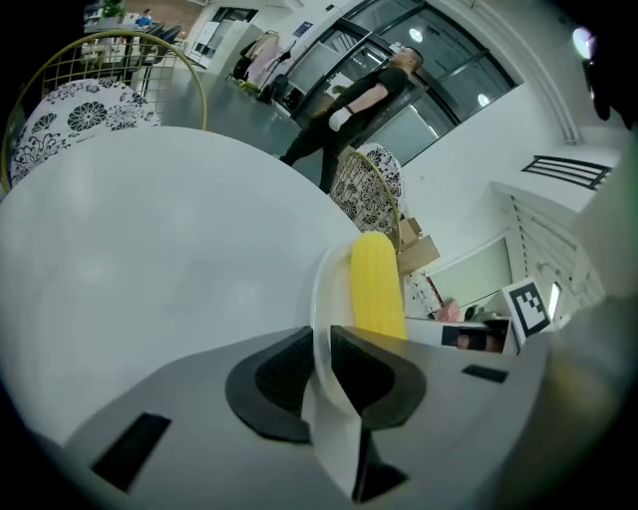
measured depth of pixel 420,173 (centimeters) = 225.4
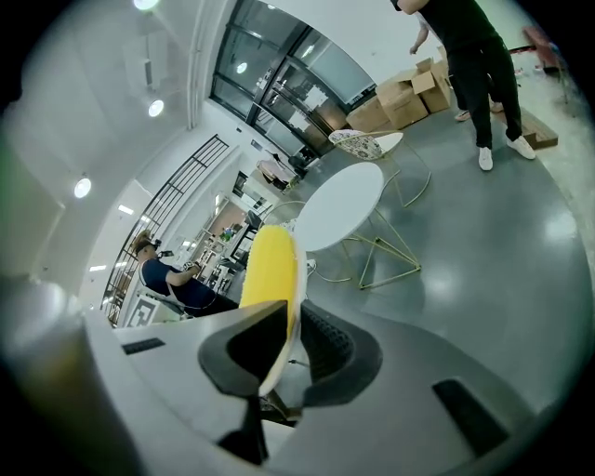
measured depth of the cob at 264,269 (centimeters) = 12.0
